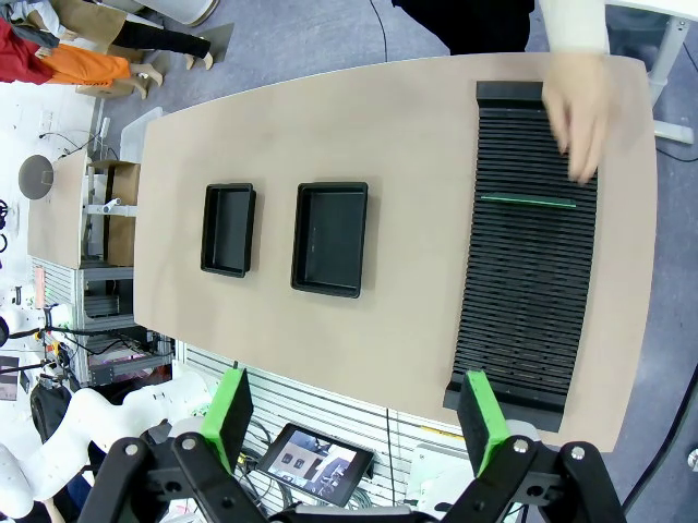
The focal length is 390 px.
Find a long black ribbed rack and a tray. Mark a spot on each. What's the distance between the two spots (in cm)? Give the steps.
Long black ribbed rack: pixel (534, 218), depth ≈ 49.4 cm
Tray: pixel (331, 209), depth ≈ 68.3 cm
Difference in the image plane ≈ 29.0 cm
Depth difference = 68.3 - 49.4 = 18.9 cm
Straight-line distance = √(difference in the image plane² + depth difference²) = √(29.0² + 18.9²) = 34.6 cm
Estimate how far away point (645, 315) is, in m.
0.433
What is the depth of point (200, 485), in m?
0.077
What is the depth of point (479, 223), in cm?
53.5
